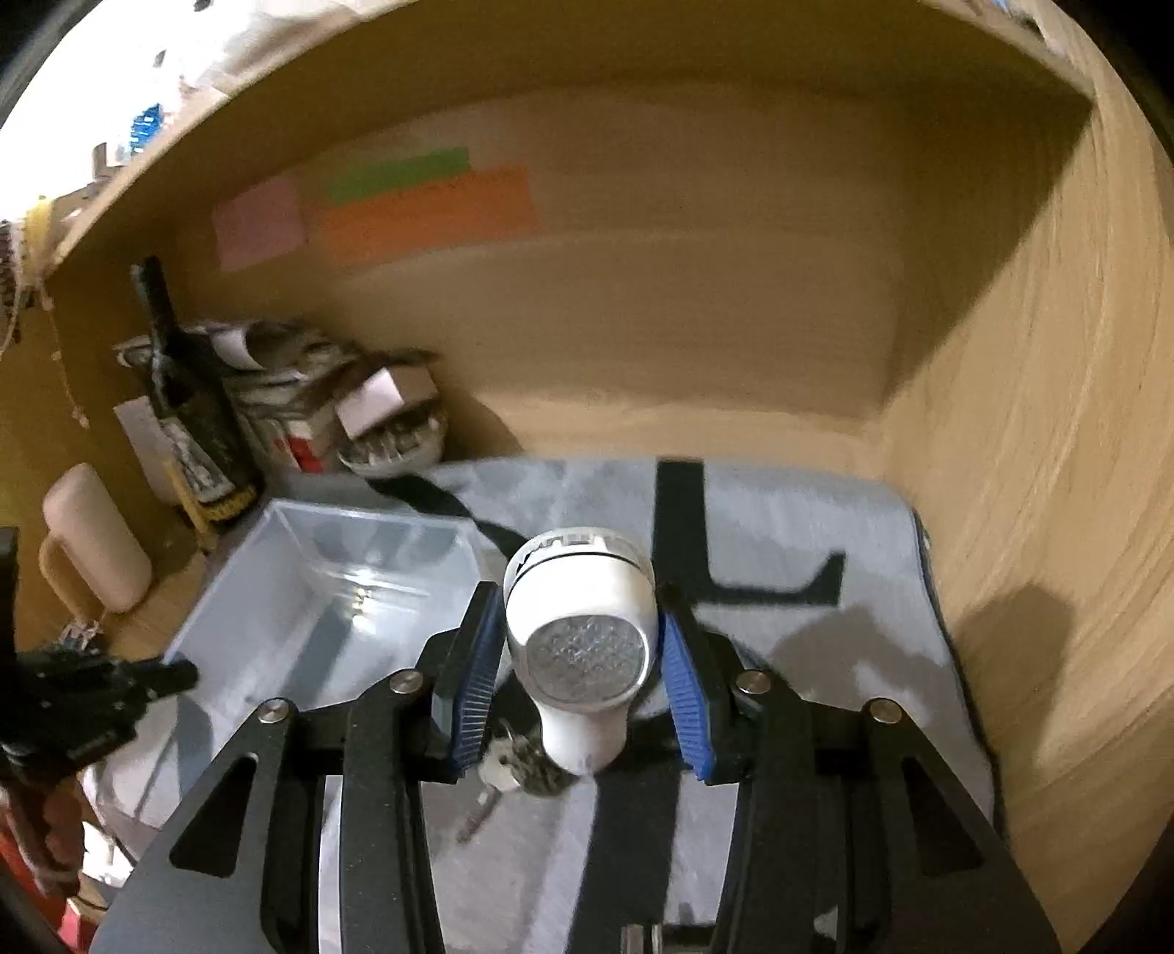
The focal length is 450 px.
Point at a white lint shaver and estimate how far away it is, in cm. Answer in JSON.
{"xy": [582, 630], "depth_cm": 10.4}
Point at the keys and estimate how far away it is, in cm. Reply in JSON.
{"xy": [513, 764], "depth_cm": 20.5}
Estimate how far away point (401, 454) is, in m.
0.378
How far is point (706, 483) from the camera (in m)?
0.363
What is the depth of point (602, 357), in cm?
39.0
